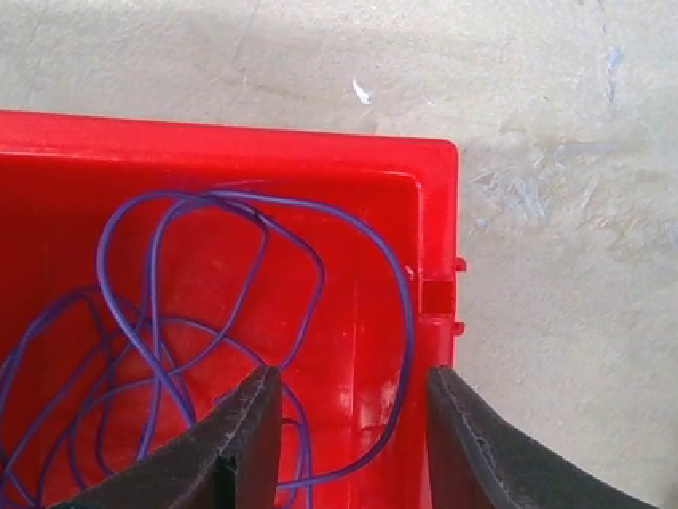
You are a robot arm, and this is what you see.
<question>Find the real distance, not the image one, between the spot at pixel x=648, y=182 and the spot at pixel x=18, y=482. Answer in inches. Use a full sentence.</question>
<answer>The 3D distance between the spot at pixel x=648, y=182 and the spot at pixel x=18, y=482 comes to 8.7 in.</answer>
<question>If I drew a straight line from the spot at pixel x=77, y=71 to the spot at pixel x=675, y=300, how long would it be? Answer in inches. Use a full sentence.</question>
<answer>Going straight from the spot at pixel x=77, y=71 to the spot at pixel x=675, y=300 covers 8.5 in.</answer>
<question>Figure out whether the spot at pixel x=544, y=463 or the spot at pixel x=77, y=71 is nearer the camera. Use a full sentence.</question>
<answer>In the depth comparison of the spot at pixel x=77, y=71 and the spot at pixel x=544, y=463, the closer one is the spot at pixel x=544, y=463.</answer>
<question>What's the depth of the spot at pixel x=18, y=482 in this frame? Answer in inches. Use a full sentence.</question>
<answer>In camera coordinates, the spot at pixel x=18, y=482 has a depth of 7.2 in.</answer>
